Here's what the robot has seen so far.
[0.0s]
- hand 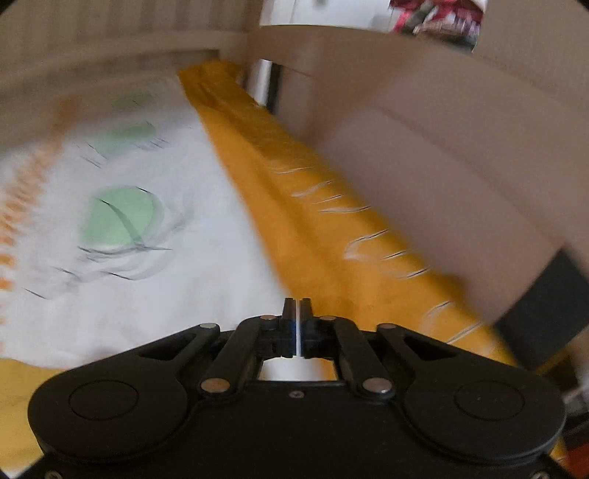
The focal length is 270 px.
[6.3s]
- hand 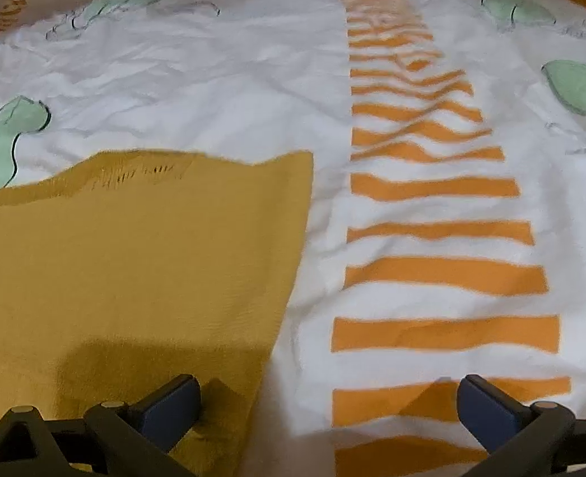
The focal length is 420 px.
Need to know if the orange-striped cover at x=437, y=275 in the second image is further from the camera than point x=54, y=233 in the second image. Nope
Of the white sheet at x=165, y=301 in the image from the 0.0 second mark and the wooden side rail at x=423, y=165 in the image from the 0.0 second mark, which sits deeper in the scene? The wooden side rail
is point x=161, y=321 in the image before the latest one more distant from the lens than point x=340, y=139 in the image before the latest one Nope
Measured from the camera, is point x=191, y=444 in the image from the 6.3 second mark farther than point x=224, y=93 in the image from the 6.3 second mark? Nope
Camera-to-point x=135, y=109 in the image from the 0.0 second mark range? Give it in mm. About 558mm
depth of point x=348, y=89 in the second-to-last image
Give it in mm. About 403mm
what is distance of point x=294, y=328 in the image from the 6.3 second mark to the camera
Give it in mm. About 173mm
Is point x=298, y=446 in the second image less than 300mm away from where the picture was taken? Yep
